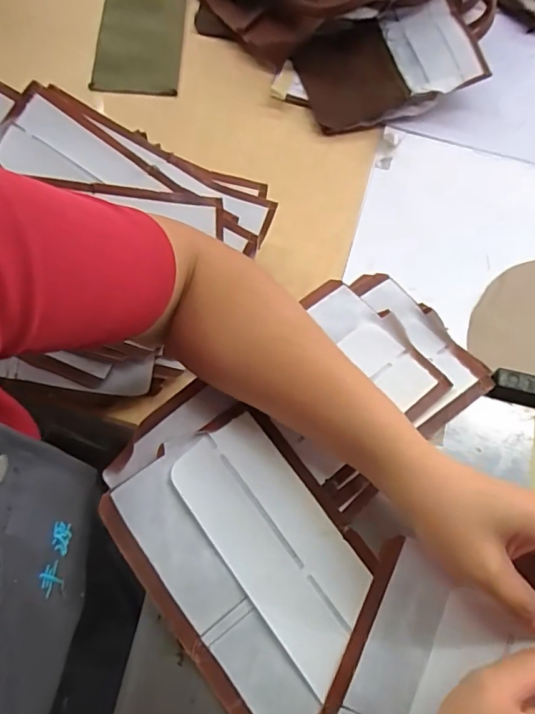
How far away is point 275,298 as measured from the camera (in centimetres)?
31.5

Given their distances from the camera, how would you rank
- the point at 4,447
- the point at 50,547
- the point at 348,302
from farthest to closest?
1. the point at 348,302
2. the point at 50,547
3. the point at 4,447

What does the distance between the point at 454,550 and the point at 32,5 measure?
855mm

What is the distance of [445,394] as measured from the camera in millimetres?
349

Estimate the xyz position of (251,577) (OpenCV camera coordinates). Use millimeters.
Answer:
(-10, 139, 307)

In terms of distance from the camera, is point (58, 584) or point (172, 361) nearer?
point (58, 584)

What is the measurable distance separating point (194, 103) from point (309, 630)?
24.24 inches

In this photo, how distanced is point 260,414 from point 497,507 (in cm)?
16.0

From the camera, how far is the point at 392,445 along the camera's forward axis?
27.5 cm

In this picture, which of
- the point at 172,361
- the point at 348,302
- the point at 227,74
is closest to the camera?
the point at 348,302

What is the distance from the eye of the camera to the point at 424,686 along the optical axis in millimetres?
275

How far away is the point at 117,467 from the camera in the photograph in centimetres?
33.4

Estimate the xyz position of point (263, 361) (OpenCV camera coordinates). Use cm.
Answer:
(-0.2, 0.3, 30.8)

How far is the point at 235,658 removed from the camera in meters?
0.295

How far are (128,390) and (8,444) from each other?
9.15 inches

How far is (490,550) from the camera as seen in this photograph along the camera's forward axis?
243mm

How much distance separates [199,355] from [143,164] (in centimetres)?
23.1

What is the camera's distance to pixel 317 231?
0.590 meters

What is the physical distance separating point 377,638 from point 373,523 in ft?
0.221

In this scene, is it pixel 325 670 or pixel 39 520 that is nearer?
pixel 39 520

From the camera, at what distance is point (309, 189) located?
608 mm

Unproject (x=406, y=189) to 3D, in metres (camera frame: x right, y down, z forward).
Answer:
(0.173, -0.207, 0.609)

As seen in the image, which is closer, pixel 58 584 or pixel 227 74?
pixel 58 584
